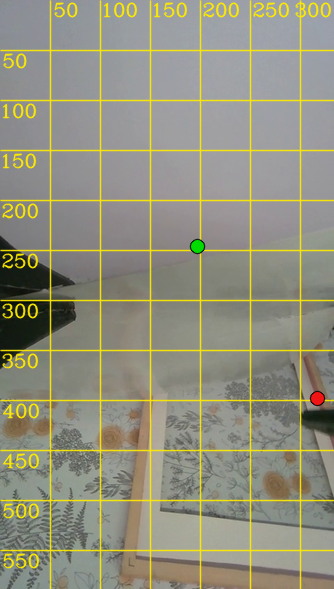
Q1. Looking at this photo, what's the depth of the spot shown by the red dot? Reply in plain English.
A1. About 22.0 inches.

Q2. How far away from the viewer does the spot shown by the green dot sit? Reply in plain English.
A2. Roughly 26.9 inches from the viewpoint.

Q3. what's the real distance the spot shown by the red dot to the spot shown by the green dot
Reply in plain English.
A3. About 15.4 inches apart.

